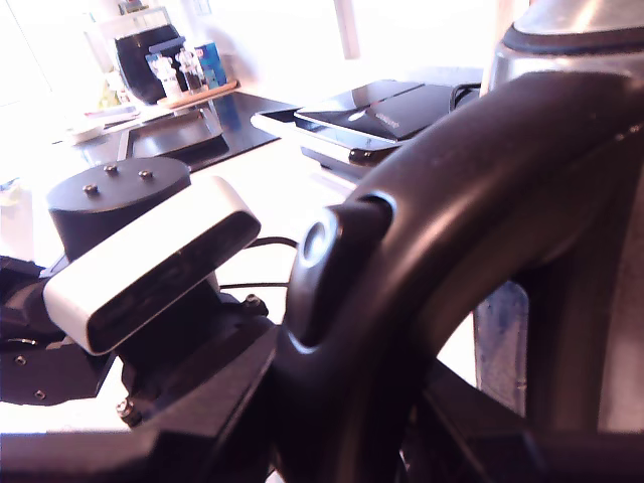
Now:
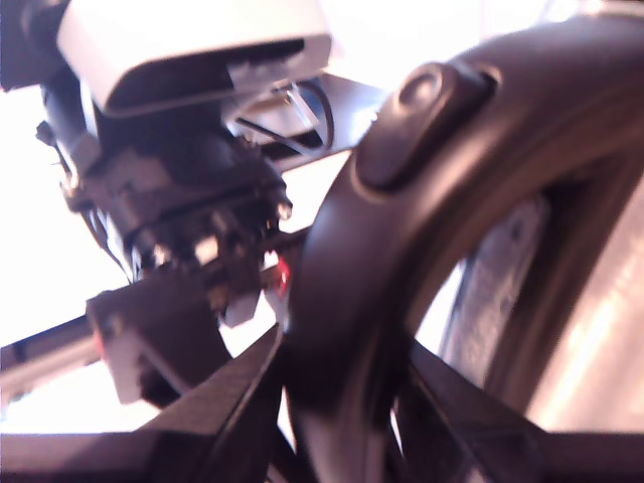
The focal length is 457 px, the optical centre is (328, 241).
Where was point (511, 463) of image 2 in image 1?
on the gripper
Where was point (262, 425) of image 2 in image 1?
on the gripper
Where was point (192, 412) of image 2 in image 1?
on the gripper
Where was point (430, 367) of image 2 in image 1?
on the gripper
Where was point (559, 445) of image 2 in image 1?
on the gripper
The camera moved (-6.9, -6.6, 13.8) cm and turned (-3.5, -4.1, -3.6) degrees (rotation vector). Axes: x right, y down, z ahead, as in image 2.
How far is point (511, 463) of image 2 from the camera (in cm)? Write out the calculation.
Same point in image 1: it moves with the camera, so can't triangulate
Estimated depth ≈ 6.2 cm
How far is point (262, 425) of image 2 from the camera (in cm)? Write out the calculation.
Same point in image 1: it moves with the camera, so can't triangulate
Estimated depth ≈ 10.3 cm
